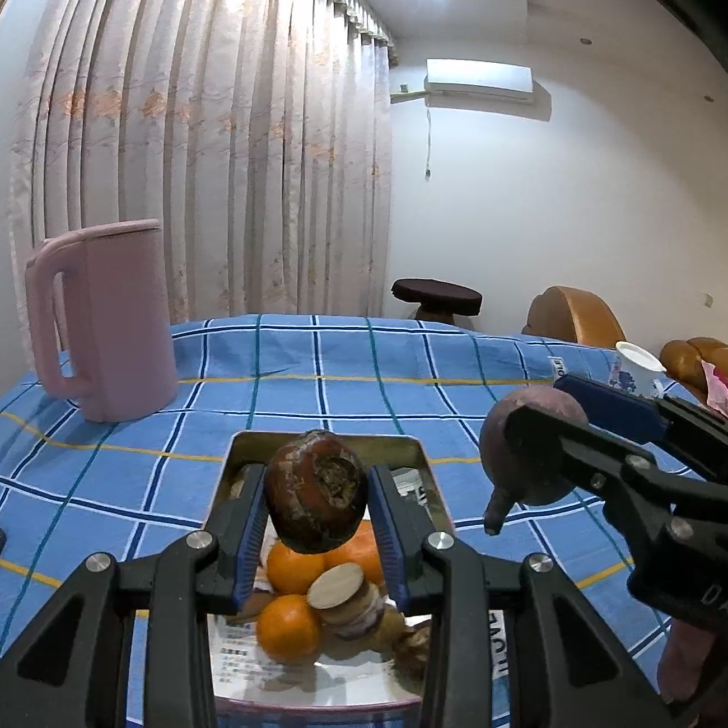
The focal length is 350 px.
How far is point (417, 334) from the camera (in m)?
0.473
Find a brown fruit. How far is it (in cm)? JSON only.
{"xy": [316, 490], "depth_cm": 10.2}
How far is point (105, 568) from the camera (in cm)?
6.1
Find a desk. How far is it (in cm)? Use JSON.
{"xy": [313, 359], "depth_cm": 45.6}
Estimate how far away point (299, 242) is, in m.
1.579
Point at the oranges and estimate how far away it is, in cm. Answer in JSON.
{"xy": [296, 566], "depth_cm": 17.2}
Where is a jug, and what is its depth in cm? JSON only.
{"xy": [106, 320], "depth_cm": 30.0}
